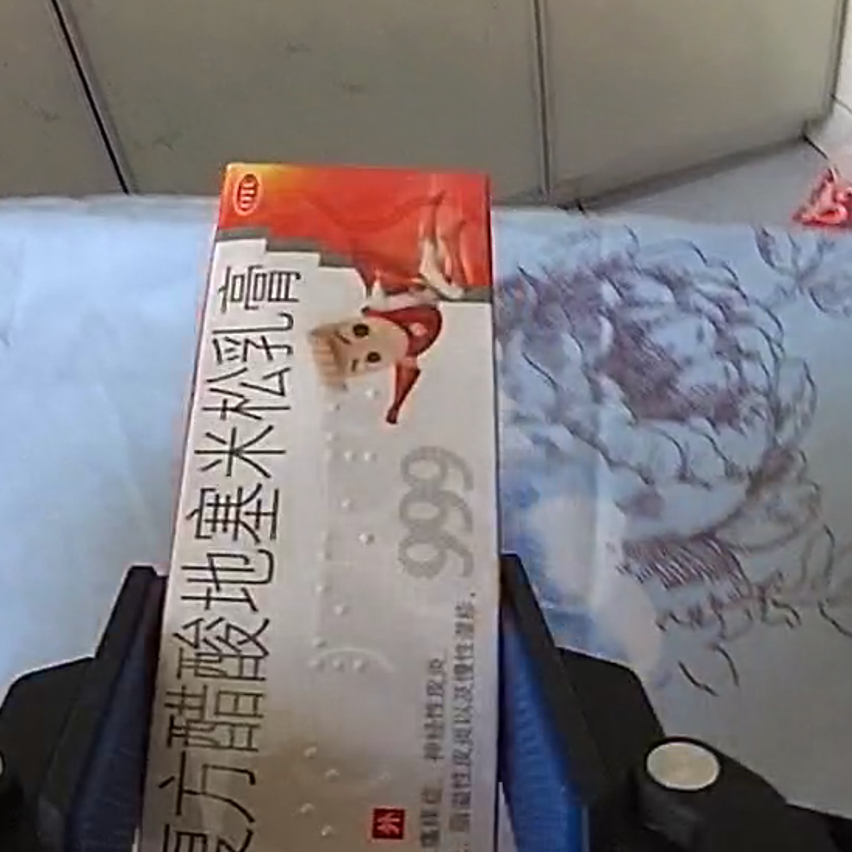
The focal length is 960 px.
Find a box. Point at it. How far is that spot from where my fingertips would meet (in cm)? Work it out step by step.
Where the fingertips would meet: pixel (328, 605), depth ≈ 12.9 cm
Box: pixel (322, 750), depth ≈ 9.8 cm
Forward = object depth − fingertip depth = 9.8 − 12.9 = -3.1 cm
Right of the fingertips ≈ -0.1 cm
Down from the fingertips ≈ 0.8 cm
Total distance = √(forward² + right² + down²) = √((-3.1)² + (-0.1)² + 0.8²) = 3.2 cm
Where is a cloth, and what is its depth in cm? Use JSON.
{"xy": [831, 483], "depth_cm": 22.7}
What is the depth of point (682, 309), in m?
0.266
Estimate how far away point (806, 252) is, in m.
0.260
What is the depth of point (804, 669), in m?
0.196
